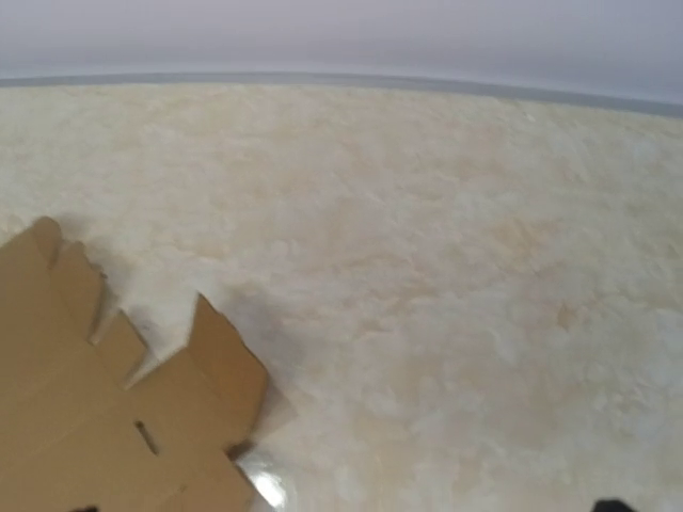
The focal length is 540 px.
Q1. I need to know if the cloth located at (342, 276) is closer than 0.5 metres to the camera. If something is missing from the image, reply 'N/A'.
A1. N/A

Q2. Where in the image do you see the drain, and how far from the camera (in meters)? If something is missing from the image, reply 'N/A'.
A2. N/A

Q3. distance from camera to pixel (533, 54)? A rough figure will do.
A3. 0.50 metres

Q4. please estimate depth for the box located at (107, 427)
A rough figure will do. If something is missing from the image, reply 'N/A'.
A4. 0.35 metres

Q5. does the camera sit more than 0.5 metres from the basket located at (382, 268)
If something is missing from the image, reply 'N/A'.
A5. N/A

